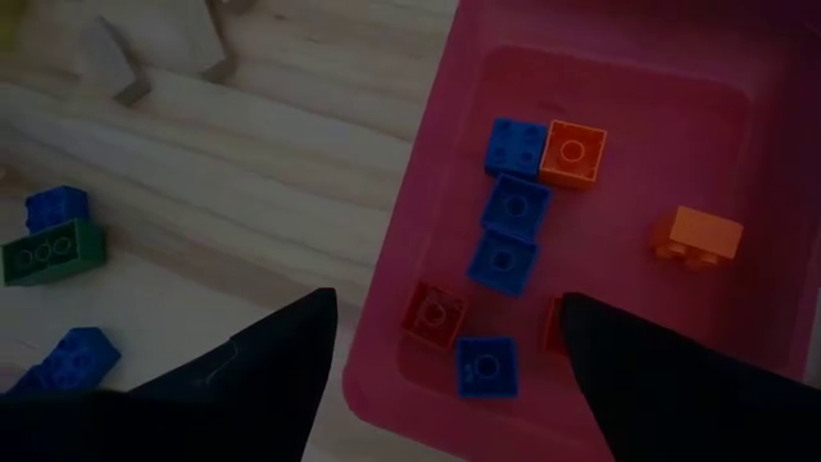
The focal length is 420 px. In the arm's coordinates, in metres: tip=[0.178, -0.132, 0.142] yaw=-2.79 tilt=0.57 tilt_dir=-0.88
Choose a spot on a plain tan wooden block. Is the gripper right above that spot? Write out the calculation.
Plain tan wooden block: pixel (116, 72)
Spot straight below the gripper: (484, 306)
Gap right in the picture ~ -0.281 m
Gap up in the picture ~ 0.180 m
Picture right, in the arm's axes = (cos(yaw), sin(yaw)) = (cos(-2.79), sin(-2.79)) = (-0.939, -0.344)
Picture up, in the arm's axes = (-sin(yaw), cos(yaw)) = (0.344, -0.939)
Move = gap right * picture right + gap up * picture up = -0.281 * (-0.939, -0.344) + 0.180 * (0.344, -0.939) = (0.326, -0.072) m
New position = tip + move = (0.178, -0.132) + (0.326, -0.072) = (0.504, -0.204) m
Length of the move = sqrt(0.326**2 + (-0.072)**2) = 0.334 m
Lined up (within 0.02 m)? 0.334 >= 0.02, so no
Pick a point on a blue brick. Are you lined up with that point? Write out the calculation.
Blue brick: pixel (485, 354)
Spot straight below the gripper: (484, 306)
Gap right in the picture ~ 0.001 m
Gap up in the picture ~ -0.027 m
Picture right, in the arm's axes = (cos(yaw), sin(yaw)) = (cos(-2.79), sin(-2.79)) = (-0.939, -0.344)
Picture up, in the arm's axes = (-sin(yaw), cos(yaw)) = (0.344, -0.939)
Move = gap right * picture right + gap up * picture up = 0.001 * (-0.939, -0.344) + (-0.027) * (0.344, -0.939) = (-0.010, 0.025) m
New position = tip + move = (0.178, -0.132) + (-0.010, 0.025) = (0.168, -0.107) m
Length of the move = sqrt((-0.010)**2 + 0.025**2) = 0.027 m
Lined up (within 0.02 m)? 0.027 >= 0.02, so no
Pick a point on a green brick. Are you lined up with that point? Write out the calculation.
Green brick: pixel (58, 252)
Spot straight below the gripper: (484, 306)
Gap right in the picture ~ -0.299 m
Gap up in the picture ~ 0.036 m
Picture right, in the arm's axes = (cos(yaw), sin(yaw)) = (cos(-2.79), sin(-2.79)) = (-0.939, -0.344)
Picture up, in the arm's axes = (-sin(yaw), cos(yaw)) = (0.344, -0.939)
Move = gap right * picture right + gap up * picture up = -0.299 * (-0.939, -0.344) + 0.036 * (0.344, -0.939) = (0.293, 0.069) m
New position = tip + move = (0.178, -0.132) + (0.293, 0.069) = (0.471, -0.063) m
Length of the move = sqrt(0.293**2 + 0.069**2) = 0.301 m
Lined up (within 0.02 m)? 0.301 >= 0.02, so no
